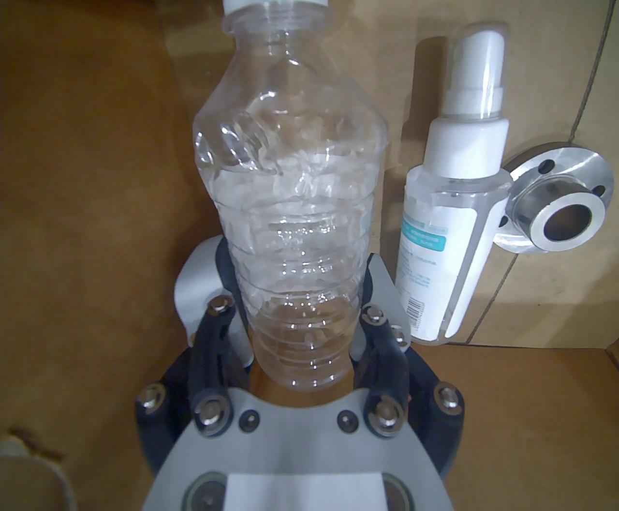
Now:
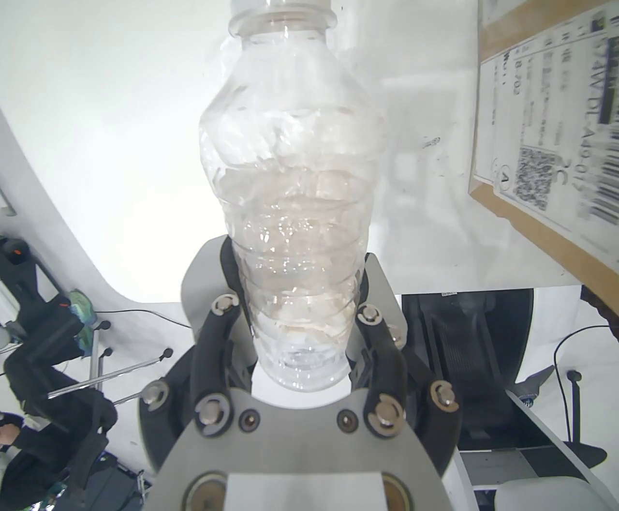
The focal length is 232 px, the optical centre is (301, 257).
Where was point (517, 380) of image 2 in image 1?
hidden
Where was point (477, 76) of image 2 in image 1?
hidden
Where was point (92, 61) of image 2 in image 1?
out of view
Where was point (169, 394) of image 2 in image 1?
on the gripper
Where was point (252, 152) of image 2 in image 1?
moved
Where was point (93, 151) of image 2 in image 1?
out of view
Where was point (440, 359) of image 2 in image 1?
hidden
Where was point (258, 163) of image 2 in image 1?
moved
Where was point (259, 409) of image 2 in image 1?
on the gripper
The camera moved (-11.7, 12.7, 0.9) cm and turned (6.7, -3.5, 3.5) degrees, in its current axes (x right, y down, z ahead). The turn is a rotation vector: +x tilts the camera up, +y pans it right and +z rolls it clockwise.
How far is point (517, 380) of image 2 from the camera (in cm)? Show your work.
In image 1: hidden, so can't triangulate
Estimated depth ≈ 63.2 cm
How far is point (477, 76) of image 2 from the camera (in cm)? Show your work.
In image 1: hidden, so can't triangulate
Estimated depth ≈ 14.6 cm
